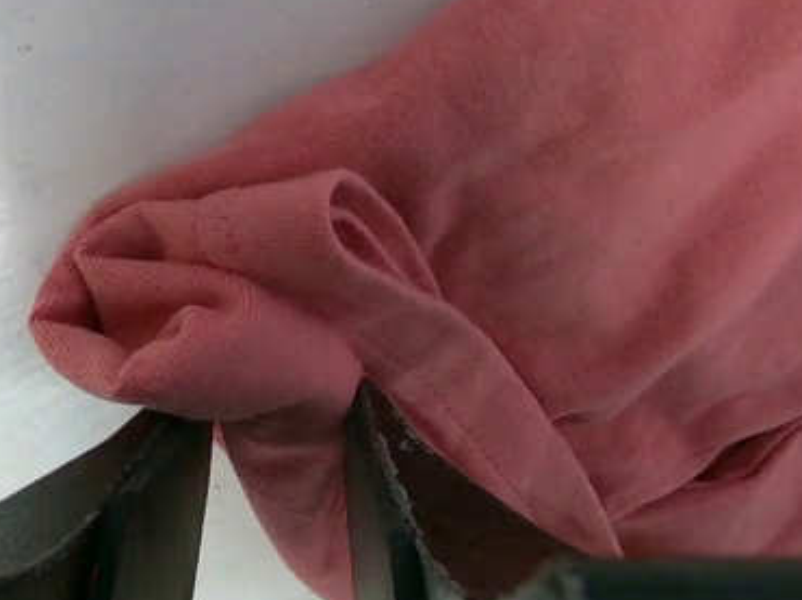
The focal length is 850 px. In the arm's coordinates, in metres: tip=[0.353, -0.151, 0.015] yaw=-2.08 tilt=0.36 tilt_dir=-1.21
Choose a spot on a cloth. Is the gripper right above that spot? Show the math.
Cloth: at (651, 226)
Going straight down, the gripper lands at: (275, 392)
Gap right in the image ≈ 0.063 m
Gap up in the image ≈ 0.028 m
Image right, in the arm's axes = (cos(yaw), sin(yaw)) = (cos(-2.08), sin(-2.08)) = (-0.487, -0.873)
Image up, in the arm's axes = (-sin(yaw), cos(yaw)) = (0.873, -0.487)
Move = gap right × image right + gap up × image up = 0.063 × (-0.487, -0.873) + 0.028 × (0.873, -0.487) = (-0.006, -0.069) m
New position = tip + move = (0.353, -0.151) + (-0.006, -0.069) = (0.347, -0.220) m
Length of the move = √((-0.006)² + (-0.069)²) = 0.069 m
Lined up (within 0.02 m)? 0.069 ≥ 0.02, so no
